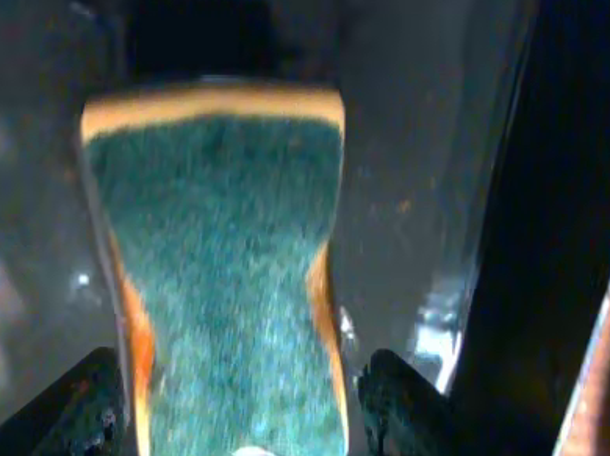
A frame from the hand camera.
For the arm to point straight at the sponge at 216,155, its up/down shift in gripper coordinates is 38 millimetres up.
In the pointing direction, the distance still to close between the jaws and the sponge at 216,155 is 16 millimetres.
